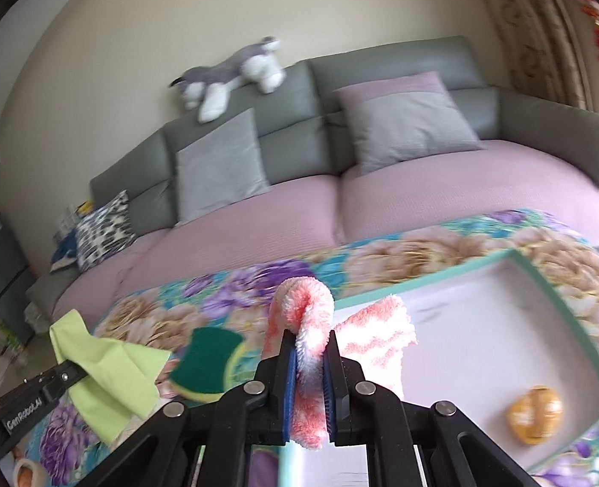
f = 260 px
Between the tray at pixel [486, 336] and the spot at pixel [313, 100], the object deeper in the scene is the spot at pixel [313, 100].
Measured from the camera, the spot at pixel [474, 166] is 54.0 cm away.
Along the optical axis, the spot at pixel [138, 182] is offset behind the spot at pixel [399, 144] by 53.1 cm.
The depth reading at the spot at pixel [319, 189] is 81.2 cm.
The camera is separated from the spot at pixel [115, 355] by 13.7 cm.
